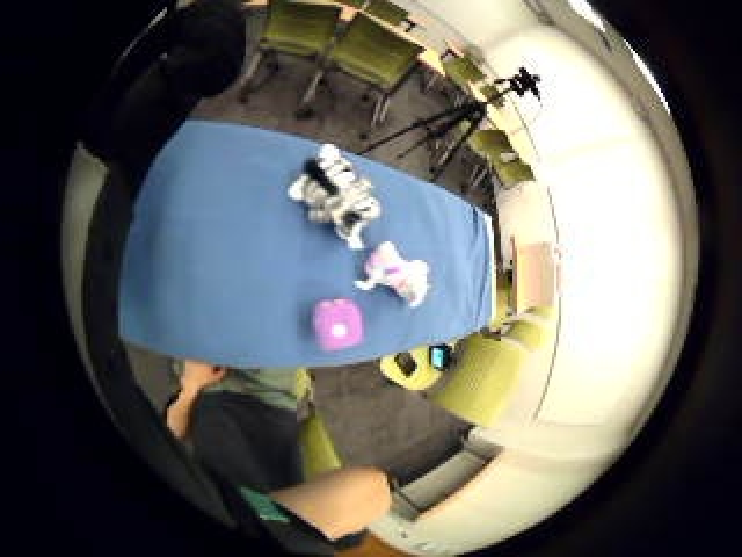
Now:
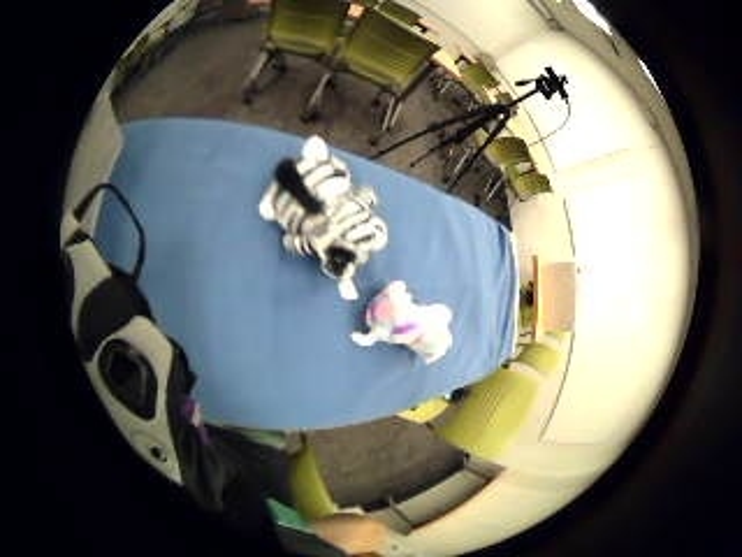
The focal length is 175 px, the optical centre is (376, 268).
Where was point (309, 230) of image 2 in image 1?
[328, 206]
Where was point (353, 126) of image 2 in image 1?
[345, 121]
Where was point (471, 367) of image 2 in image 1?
[453, 324]
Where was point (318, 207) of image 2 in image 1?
[335, 190]
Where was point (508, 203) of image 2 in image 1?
[494, 191]
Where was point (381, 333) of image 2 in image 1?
[376, 277]
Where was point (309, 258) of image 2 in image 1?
[327, 224]
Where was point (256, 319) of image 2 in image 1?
[289, 268]
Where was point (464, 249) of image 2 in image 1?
[440, 225]
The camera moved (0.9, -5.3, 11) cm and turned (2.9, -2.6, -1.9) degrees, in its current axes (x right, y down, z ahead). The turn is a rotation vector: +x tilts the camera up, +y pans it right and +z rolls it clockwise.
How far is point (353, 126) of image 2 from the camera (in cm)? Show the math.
In image 1: (345, 121)
Lens distortion: too large to triangulate
Estimated depth ≈ 107.3 cm
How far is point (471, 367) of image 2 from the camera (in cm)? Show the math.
In image 1: (453, 324)
Lens distortion: too large to triangulate
Estimated depth ≈ 39.8 cm
